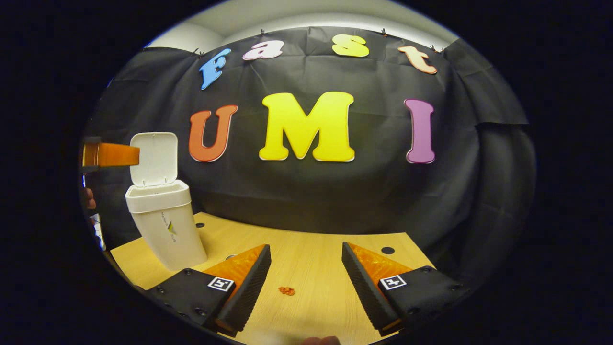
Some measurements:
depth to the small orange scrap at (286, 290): 294 mm
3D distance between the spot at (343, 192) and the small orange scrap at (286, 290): 414 mm
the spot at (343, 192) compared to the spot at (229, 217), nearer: the spot at (343, 192)
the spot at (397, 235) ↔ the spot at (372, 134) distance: 493 mm
